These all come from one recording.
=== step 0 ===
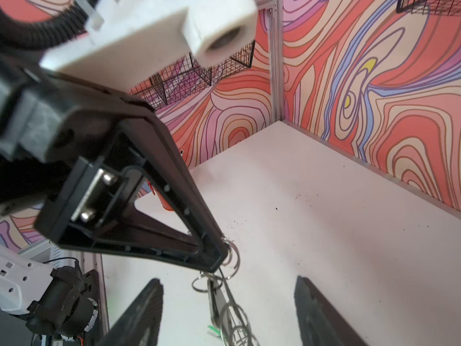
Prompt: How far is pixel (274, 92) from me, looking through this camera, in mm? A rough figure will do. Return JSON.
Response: {"estimate_mm": 823}

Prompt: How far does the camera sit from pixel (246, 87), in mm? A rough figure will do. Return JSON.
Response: {"estimate_mm": 761}

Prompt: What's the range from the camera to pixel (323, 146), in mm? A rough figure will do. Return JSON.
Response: {"estimate_mm": 703}

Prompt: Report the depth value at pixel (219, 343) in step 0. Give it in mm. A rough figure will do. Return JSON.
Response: {"estimate_mm": 387}

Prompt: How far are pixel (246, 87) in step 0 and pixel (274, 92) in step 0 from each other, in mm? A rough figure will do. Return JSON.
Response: {"estimate_mm": 127}

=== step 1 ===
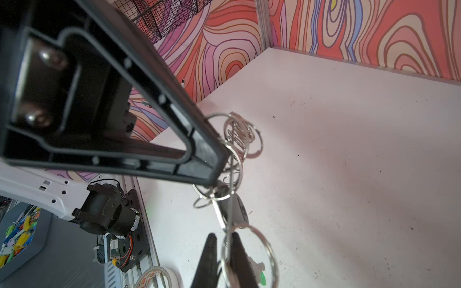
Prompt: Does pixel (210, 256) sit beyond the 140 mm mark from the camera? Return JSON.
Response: {"estimate": false}

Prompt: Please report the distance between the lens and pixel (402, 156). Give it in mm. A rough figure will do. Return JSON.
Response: {"estimate_mm": 337}

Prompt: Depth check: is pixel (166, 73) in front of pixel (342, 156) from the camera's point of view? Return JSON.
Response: {"estimate": true}

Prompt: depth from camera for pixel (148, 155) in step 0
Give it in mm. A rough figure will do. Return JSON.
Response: {"estimate_mm": 95}

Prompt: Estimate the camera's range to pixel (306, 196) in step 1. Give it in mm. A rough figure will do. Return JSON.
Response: {"estimate_mm": 345}

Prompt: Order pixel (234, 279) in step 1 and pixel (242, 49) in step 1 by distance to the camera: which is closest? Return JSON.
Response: {"estimate": "pixel (234, 279) in step 1"}

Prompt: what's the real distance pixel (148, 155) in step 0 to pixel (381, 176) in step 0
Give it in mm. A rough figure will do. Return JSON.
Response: {"estimate_mm": 649}

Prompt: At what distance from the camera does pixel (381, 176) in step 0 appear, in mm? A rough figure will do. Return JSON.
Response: {"estimate_mm": 580}

